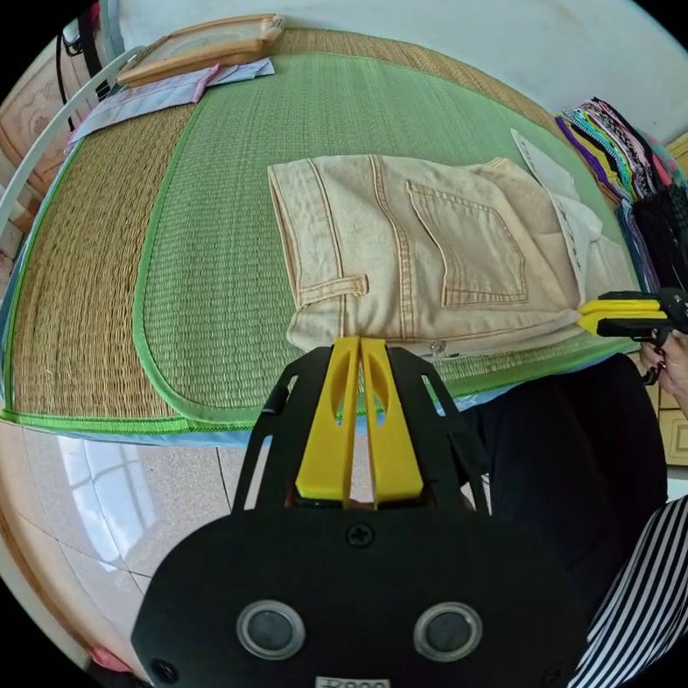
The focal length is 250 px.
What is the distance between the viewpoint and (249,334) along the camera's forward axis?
25.2 cm

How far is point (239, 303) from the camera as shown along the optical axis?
0.26 m

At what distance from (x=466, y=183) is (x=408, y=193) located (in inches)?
4.85

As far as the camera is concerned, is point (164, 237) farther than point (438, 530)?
Yes

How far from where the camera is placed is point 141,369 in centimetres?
22.6

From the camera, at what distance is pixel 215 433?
0.784 feet

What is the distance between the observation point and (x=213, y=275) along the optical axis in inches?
10.10

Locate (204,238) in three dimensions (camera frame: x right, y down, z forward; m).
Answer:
(-0.172, -0.128, 0.262)

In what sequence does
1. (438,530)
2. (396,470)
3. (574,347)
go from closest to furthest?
(438,530) < (396,470) < (574,347)

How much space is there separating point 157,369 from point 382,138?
0.48 metres

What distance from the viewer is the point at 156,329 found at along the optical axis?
234mm

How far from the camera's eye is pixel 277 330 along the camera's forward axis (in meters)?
0.26

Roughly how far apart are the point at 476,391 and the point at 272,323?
0.826 feet

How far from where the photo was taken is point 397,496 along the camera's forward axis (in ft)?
0.20

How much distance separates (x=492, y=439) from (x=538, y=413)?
0.10m

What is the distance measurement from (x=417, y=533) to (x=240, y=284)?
0.903ft

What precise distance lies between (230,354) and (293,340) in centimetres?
7.0

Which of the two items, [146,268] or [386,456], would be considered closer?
[386,456]

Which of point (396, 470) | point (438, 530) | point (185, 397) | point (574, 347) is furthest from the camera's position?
point (574, 347)

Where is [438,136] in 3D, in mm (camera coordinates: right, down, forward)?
(180, -417, 366)

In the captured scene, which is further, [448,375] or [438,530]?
[448,375]

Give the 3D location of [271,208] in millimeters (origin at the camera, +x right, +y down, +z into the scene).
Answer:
(-94, -172, 283)

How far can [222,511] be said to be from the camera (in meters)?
0.80
